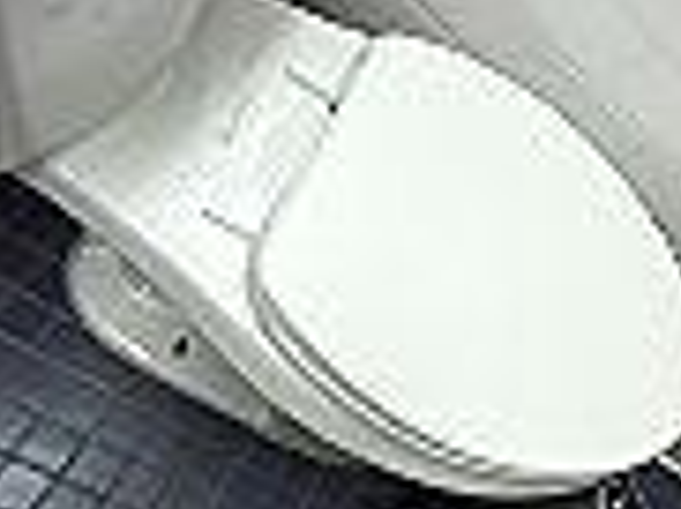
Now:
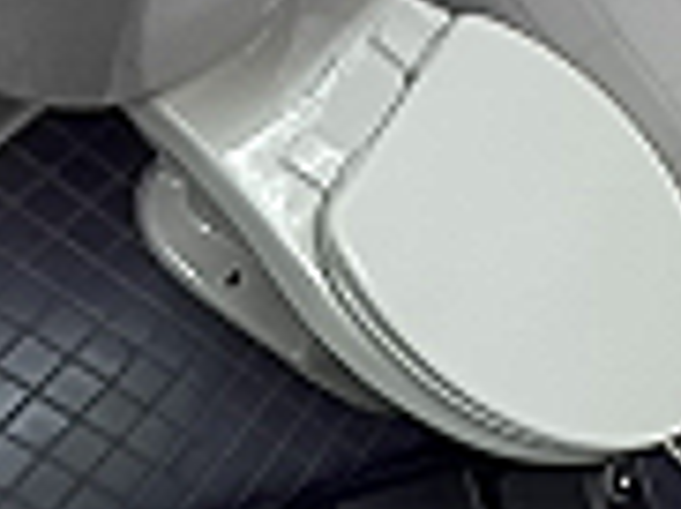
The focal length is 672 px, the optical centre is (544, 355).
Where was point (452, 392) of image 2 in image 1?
[421, 436]
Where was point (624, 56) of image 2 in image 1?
[556, 62]
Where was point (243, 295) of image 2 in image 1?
[192, 364]
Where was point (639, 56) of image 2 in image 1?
[572, 59]
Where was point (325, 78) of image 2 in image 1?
[242, 118]
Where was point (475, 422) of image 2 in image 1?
[451, 467]
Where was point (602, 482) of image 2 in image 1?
[595, 506]
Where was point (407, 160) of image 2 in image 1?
[340, 195]
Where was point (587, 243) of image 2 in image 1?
[545, 258]
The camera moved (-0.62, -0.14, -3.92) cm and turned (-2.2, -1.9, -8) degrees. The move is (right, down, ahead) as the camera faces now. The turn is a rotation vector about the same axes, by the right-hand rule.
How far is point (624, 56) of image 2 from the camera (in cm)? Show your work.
Same point in image 1: (556, 62)
Lens distortion: small
Corrected for the turn = (556, 62) rotated by (2.2, 1.9, 8) degrees = (622, 36)
Disparity in y = 36 - 56 = -20 px
Pixels from centre = 36 - 355 = -319 px
Depth = (focal length · move down - pixels from centre · move ahead) / disparity = (672 · (-0.14) - (-319) · (-3.92)) / (-20) = (-94.08 - 1250.48) / (-20) = -1344.56 / (-20) = 67.2 cm
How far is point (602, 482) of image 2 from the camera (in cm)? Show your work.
Same point in image 1: (595, 506)
Lens distortion: small
Corrected for the turn = (595, 506) rotated by (2.2, 1.9, 8) degrees = (597, 487)
Disparity in x = 597 - 602 = -5 px, too small to triangulate
Depth ≈ 87.5 cm
